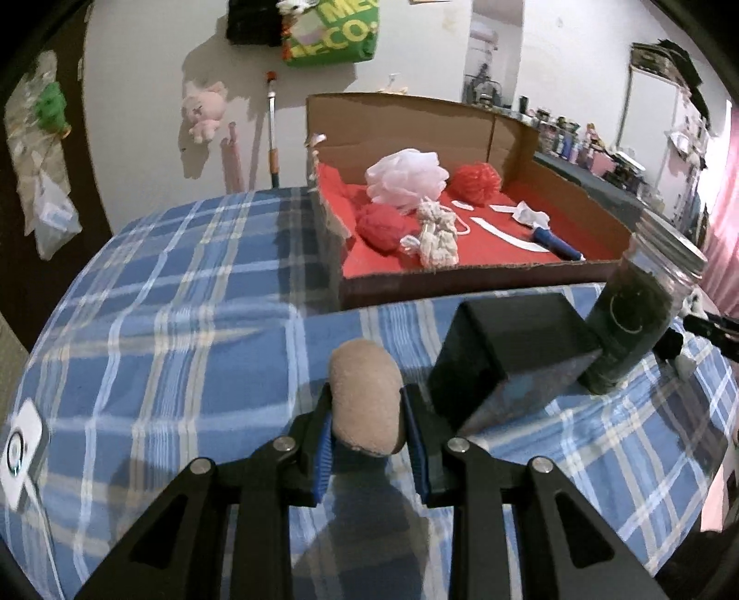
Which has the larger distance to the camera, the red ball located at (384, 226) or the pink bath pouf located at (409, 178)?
The pink bath pouf, it's more distant.
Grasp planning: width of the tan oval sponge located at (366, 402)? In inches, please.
Around 1 inch across.
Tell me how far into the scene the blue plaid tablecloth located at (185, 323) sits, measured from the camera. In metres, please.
Approximately 0.17 metres.
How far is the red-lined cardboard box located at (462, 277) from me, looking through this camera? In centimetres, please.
The camera is 18 centimetres from the red-lined cardboard box located at (462, 277).
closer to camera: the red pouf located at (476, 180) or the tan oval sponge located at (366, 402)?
Closer: the tan oval sponge
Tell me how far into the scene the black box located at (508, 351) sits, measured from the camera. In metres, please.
Roughly 0.10 metres from the viewpoint.
